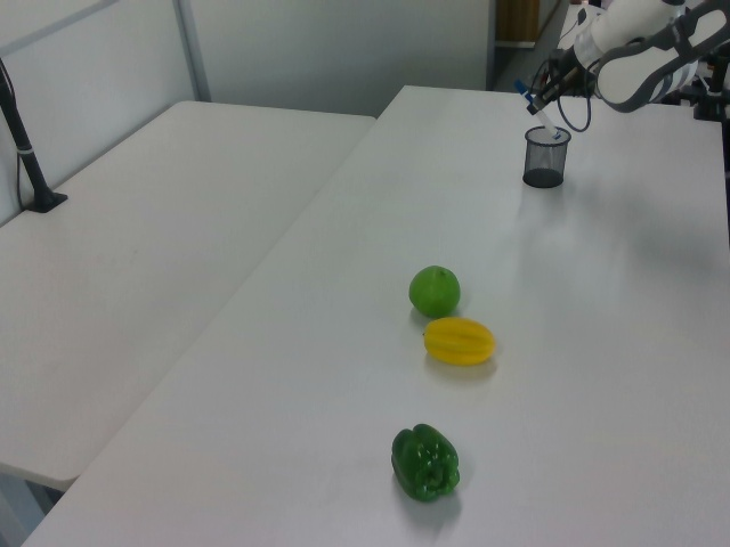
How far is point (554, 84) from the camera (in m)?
1.27
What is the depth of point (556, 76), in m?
1.29
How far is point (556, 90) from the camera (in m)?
1.28
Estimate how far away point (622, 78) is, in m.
1.06
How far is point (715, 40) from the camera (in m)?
0.95
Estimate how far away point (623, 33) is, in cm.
112.0
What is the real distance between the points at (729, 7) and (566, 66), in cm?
34.1
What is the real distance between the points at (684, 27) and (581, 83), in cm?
28.0
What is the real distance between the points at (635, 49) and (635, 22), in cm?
8.6
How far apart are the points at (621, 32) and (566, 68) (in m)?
0.14
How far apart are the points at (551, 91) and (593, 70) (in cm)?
9.5
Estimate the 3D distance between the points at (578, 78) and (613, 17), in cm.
13.3
